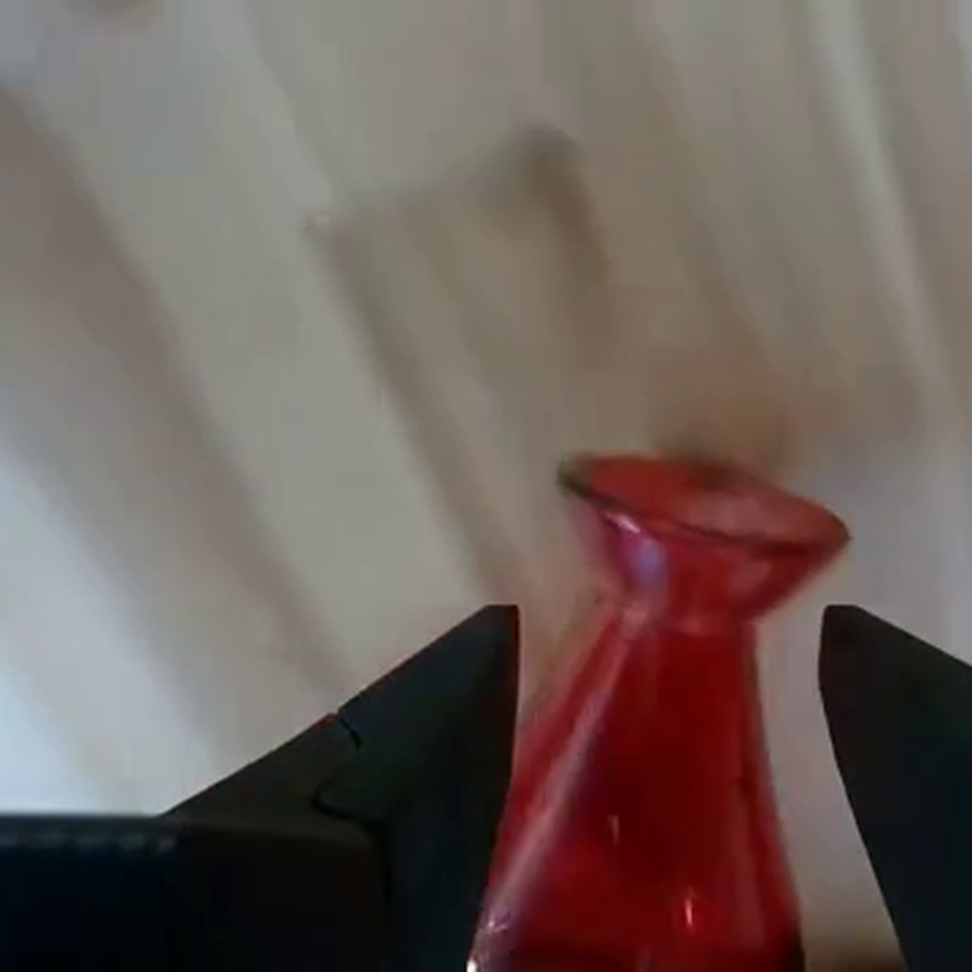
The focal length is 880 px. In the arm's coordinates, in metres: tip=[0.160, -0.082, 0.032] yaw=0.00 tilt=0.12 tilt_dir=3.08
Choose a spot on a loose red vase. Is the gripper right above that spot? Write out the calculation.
Loose red vase: at (654, 770)
Going straight down, the gripper lands at: (685, 621)
Offset right in the image ≈ -0.003 m
Offset up in the image ≈ -0.019 m
Image right, in the arm's axes = (cos(yaw), sin(yaw)) = (cos(0.00), sin(0.00)) = (1.000, 0.000)
Image up, in the arm's axes = (-sin(yaw), cos(yaw)) = (0.000, 1.000)
Move = offset right · image right + offset up · image up = -0.003 · (1.000, 0.000) + (-0.019) · (0.000, 1.000) = (-0.003, -0.019) m
New position = tip + move = (0.160, -0.082) + (-0.003, -0.019) = (0.157, -0.101) m
Length of the move = √((-0.003)² + (-0.019)²) = 0.019 m
Lined up (within 0.02 m)? 0.019 < 0.02, so yes
